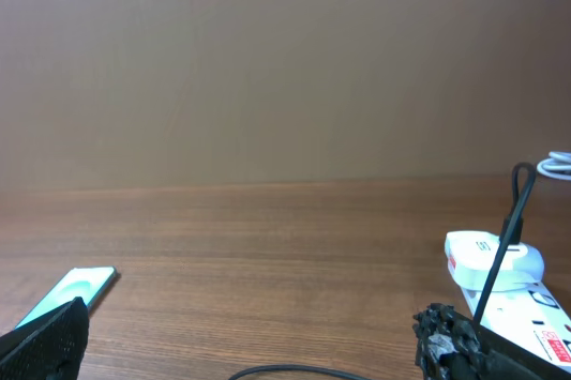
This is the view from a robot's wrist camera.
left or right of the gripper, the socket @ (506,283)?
Right

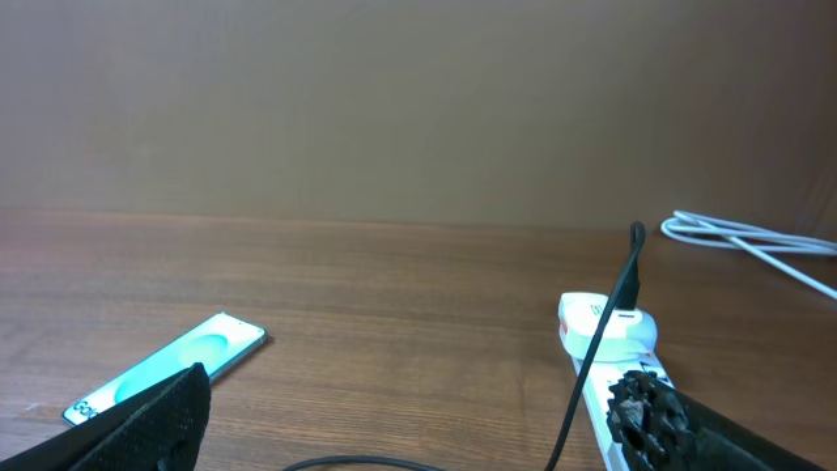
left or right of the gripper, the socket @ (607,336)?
Right

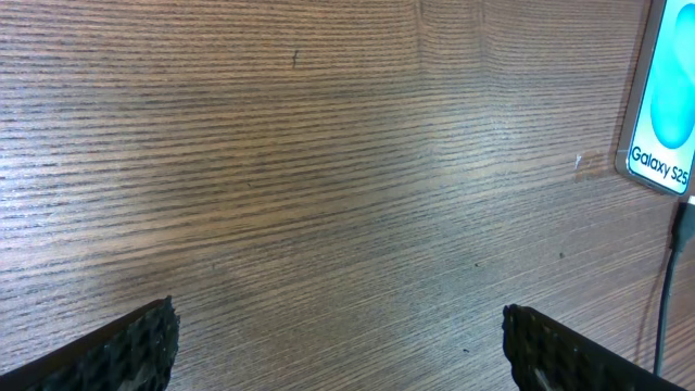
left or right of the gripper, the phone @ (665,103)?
Right

